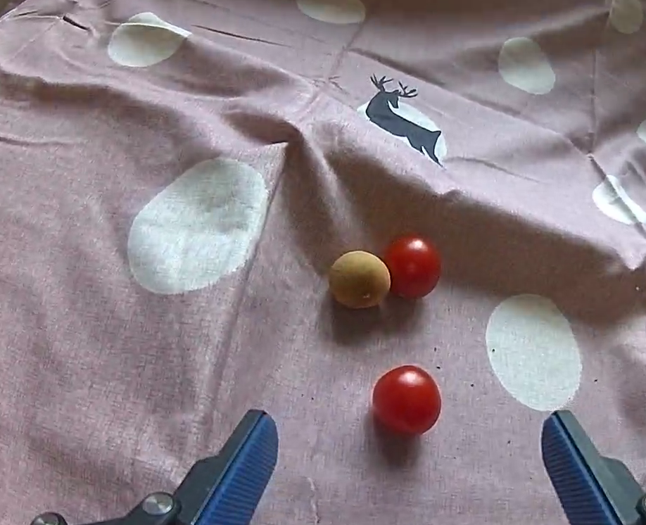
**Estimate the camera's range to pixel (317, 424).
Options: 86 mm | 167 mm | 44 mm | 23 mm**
167 mm

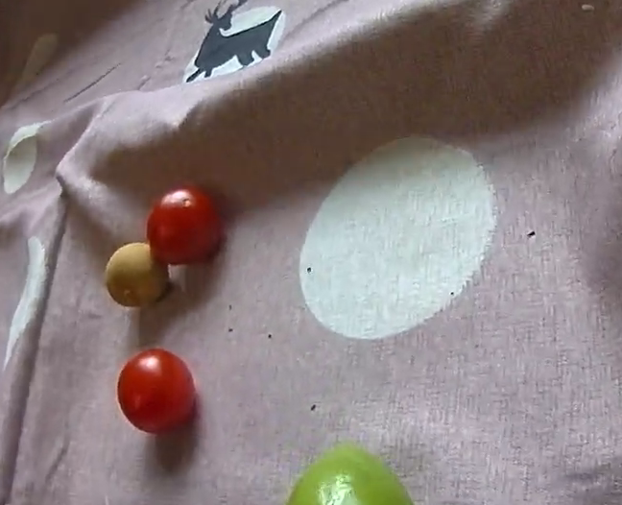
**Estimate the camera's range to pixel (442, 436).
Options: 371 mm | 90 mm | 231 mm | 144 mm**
144 mm

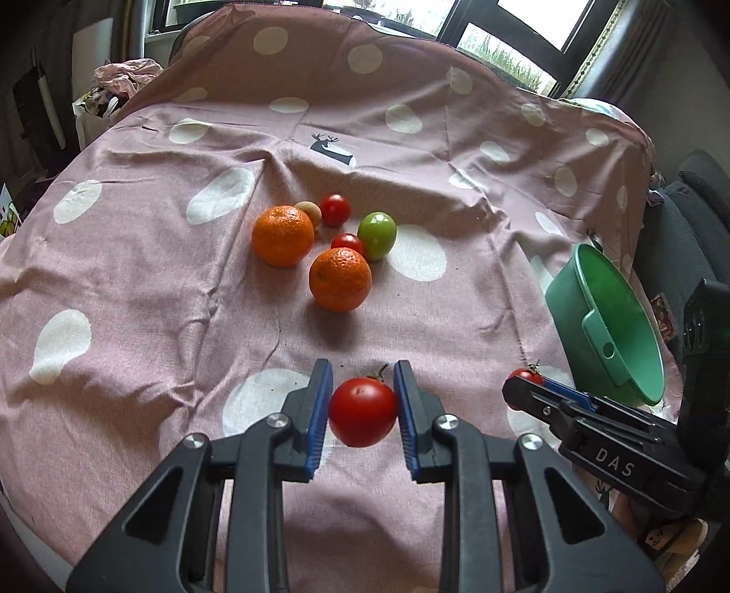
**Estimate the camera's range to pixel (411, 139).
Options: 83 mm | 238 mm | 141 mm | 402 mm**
402 mm

